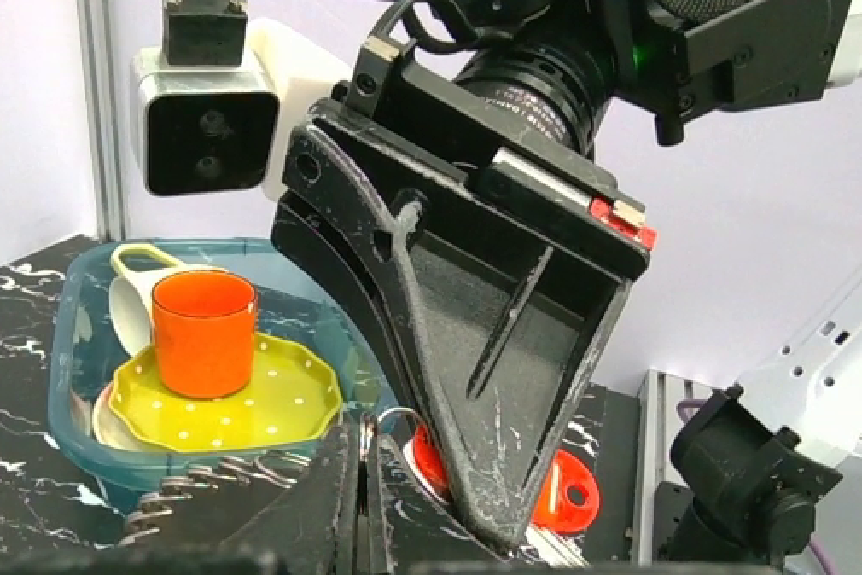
Is the orange cup more than 19 cm in width?
Answer:
no
Looking through the camera, how would the orange cup at (197, 367) have to move, left/right, up/down and forward/back, to end up at the yellow plate at (289, 403)?
Answer:
right by 7.3 cm, down by 3.2 cm and forward by 3.3 cm
